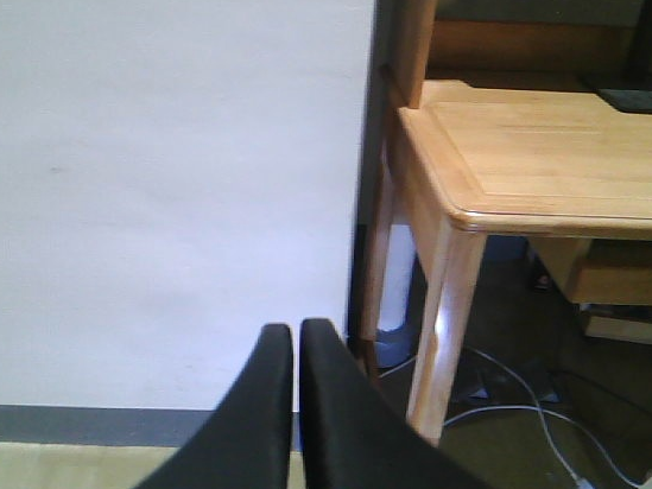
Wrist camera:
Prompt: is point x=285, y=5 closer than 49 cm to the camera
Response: No.

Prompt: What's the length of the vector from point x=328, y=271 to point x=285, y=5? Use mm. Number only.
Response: 421

